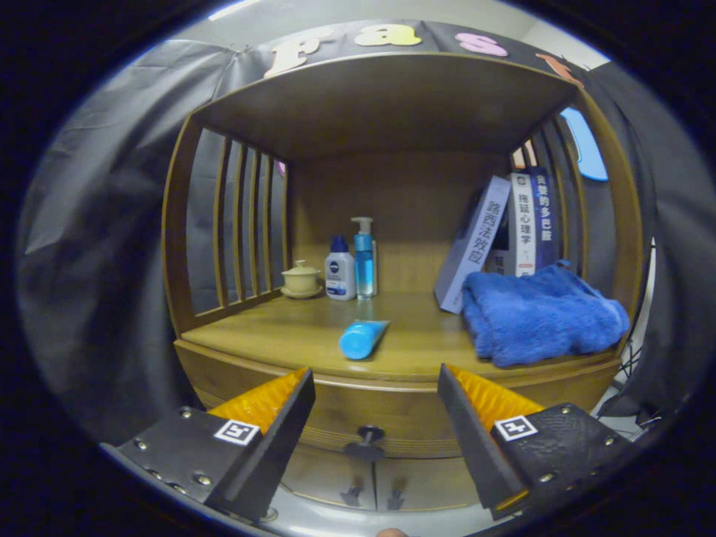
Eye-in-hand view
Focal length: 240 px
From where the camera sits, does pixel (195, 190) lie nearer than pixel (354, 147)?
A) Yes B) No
B
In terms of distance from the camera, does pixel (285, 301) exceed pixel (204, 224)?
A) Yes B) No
B
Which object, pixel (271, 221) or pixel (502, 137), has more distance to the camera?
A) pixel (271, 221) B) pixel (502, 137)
A
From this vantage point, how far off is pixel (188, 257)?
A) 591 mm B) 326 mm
A
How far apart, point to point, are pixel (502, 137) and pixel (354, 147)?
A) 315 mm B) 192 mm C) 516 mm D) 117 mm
A
